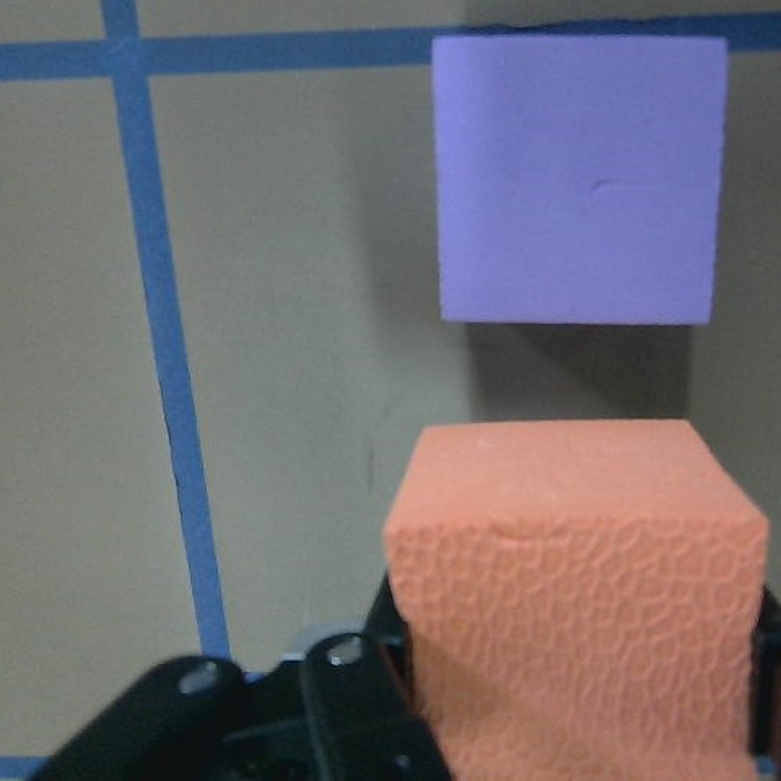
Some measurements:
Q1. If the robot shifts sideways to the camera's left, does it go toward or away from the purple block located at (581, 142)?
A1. Away from

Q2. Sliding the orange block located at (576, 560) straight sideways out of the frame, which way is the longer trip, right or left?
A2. Left

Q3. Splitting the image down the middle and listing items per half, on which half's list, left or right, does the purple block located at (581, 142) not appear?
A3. Left

